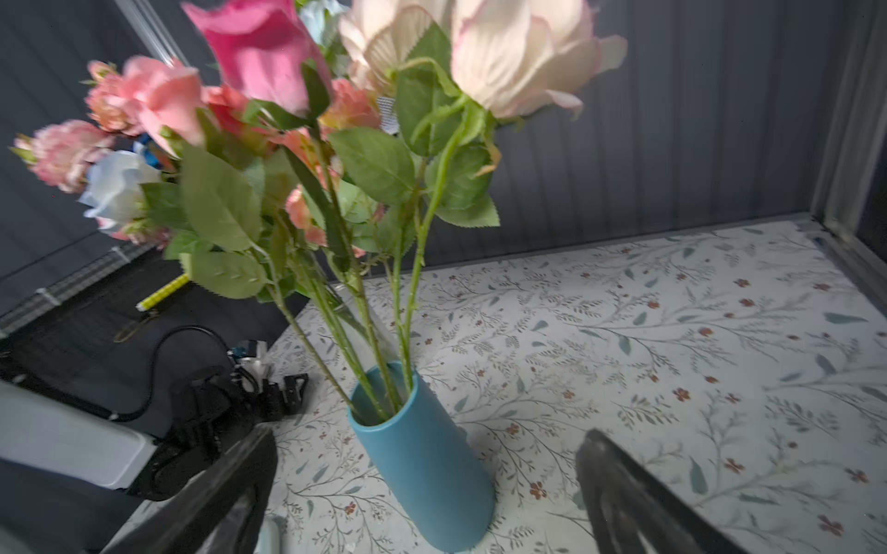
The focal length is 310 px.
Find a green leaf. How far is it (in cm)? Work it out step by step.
Location: (220, 201)
Edges: (198, 233), (233, 167)
Size in the image = √((233 − 198)² + (233 − 167)²) = 75 px
True size ≈ 4.8 cm
Depth = focal length × true size / size in the image = 310 × 4.8 / 75 = 19.8 cm
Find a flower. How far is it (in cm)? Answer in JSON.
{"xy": [528, 49], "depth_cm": 11.8}
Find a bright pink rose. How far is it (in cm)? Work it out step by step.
Location: (257, 35)
Edges: (220, 71), (303, 24)
Size in the image = √((303 − 220)² + (71 − 24)²) = 95 px
True size ≈ 4.5 cm
Depth = focal length × true size / size in the image = 310 × 4.5 / 95 = 14.7 cm
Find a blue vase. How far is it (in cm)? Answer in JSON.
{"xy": [429, 466], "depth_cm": 27.4}
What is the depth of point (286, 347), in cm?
83.2
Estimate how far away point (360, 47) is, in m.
0.204
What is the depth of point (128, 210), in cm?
32.6
